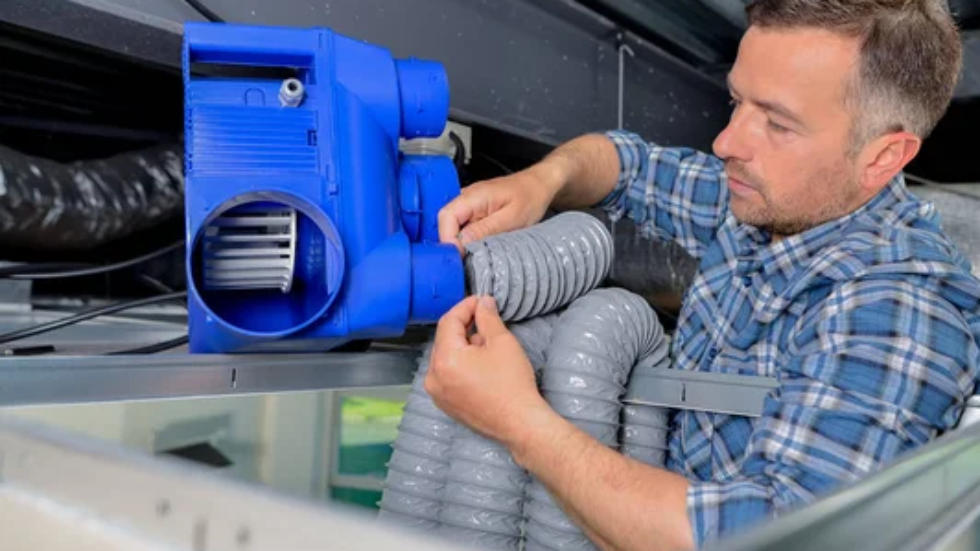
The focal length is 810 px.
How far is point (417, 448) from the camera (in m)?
0.92
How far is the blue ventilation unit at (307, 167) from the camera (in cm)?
85.1
